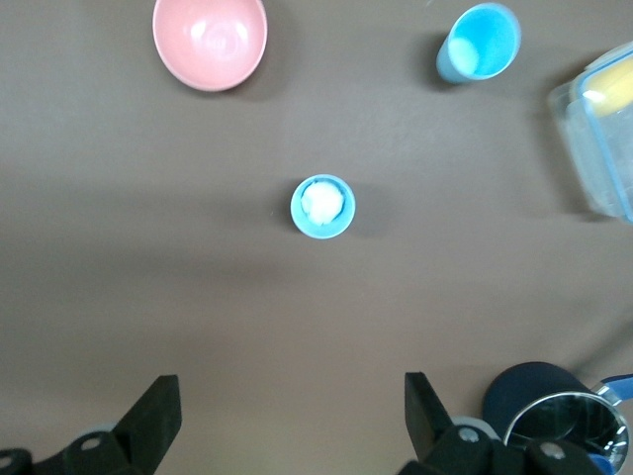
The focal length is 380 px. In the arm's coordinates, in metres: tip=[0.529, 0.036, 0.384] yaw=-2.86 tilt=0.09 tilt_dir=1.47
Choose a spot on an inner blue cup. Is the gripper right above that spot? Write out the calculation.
Inner blue cup: pixel (319, 232)
Spot straight below the gripper: (317, 230)
Gap right in the image ≈ 0.004 m
Gap up in the image ≈ -0.003 m
Image right, in the arm's axes = (cos(yaw), sin(yaw)) = (cos(-2.86), sin(-2.86)) = (-0.961, -0.278)
Image up, in the arm's axes = (-sin(yaw), cos(yaw)) = (0.278, -0.961)
Move = gap right × image right + gap up × image up = 0.004 × (-0.961, -0.278) + (-0.003) × (0.278, -0.961) = (-0.005, 0.002) m
Goal = tip + move = (0.529, 0.036) + (-0.005, 0.002) = (0.524, 0.038) m
Distance to move = √((-0.005)² + 0.002²) = 0.005 m
Lined up (within 0.02 m)? 0.005 < 0.02, so yes
